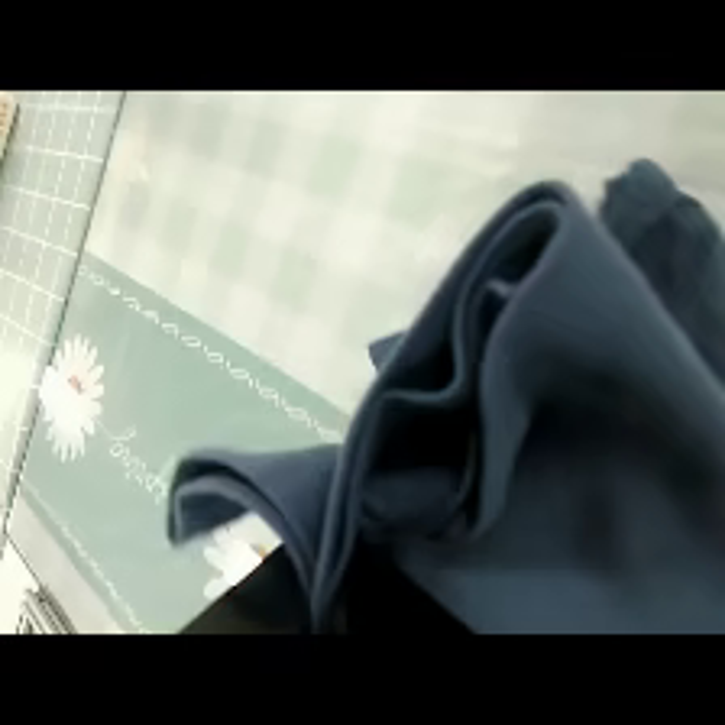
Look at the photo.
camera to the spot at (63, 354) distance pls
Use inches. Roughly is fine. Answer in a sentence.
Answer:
Measured from the camera, the spot at (63, 354) is 30 in away.
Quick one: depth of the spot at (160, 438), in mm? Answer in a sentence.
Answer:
The distance from the camera to the spot at (160, 438) is 622 mm.
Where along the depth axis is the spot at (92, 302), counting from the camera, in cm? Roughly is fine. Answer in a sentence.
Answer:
The range from the camera to the spot at (92, 302) is 73 cm.
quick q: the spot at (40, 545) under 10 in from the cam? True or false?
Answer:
False.
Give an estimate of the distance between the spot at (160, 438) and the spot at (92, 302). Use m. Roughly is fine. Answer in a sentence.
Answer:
The distance separating the spot at (160, 438) and the spot at (92, 302) is roughly 0.19 m.
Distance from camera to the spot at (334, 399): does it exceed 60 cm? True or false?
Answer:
False.
